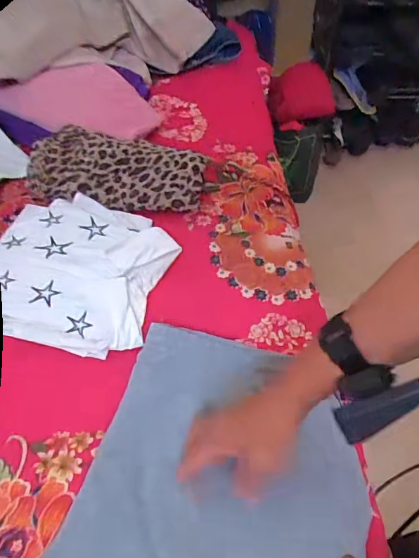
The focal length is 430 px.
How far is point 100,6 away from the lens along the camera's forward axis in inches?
36.16

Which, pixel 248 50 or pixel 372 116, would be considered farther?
pixel 372 116

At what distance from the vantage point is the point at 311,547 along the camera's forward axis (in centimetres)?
41.4

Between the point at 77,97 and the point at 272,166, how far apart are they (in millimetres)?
380

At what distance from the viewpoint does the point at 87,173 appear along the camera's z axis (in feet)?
2.176

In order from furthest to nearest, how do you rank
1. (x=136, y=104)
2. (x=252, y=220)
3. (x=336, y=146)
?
(x=336, y=146) → (x=136, y=104) → (x=252, y=220)

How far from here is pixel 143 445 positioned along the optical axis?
465mm

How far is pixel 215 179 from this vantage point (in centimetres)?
75.7

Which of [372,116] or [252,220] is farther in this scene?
[372,116]

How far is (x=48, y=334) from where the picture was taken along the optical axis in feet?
1.726

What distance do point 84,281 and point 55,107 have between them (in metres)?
0.432

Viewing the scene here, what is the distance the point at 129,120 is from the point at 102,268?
0.417 metres

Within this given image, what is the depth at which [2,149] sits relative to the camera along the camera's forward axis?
26.70 inches

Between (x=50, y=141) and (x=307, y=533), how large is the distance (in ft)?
2.053

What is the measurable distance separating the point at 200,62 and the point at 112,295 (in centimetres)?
66.6

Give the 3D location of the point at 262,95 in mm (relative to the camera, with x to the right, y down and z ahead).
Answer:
(143, -494, 1157)

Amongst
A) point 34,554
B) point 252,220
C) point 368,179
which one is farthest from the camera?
point 368,179

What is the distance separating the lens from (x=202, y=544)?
414 mm

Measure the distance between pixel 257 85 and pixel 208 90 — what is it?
145 millimetres

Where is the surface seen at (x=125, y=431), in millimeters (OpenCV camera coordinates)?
(-92, 167, 469)

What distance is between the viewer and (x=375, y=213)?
1.783m

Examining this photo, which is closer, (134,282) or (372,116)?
(134,282)

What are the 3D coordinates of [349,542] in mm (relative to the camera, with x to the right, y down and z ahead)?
(135, 255, 414)
